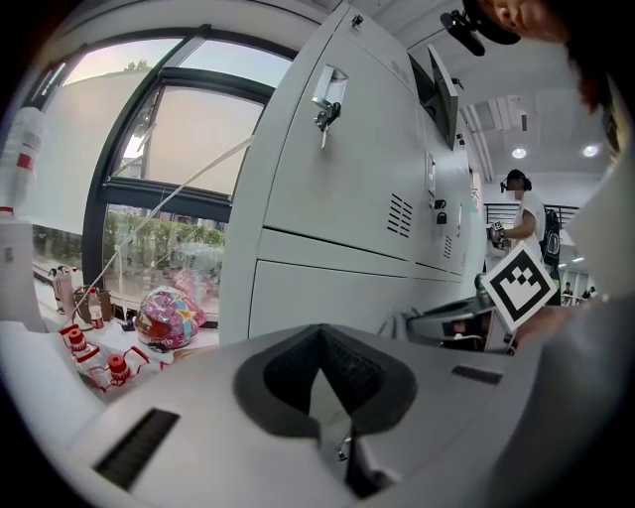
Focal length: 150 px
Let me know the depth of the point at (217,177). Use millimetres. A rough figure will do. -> 657 mm
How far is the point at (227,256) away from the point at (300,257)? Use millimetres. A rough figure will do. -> 71 mm
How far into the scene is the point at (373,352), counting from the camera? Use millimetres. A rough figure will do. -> 67 mm
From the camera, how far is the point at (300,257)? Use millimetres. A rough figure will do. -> 156 mm
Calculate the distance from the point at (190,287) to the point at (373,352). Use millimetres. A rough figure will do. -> 1115 mm
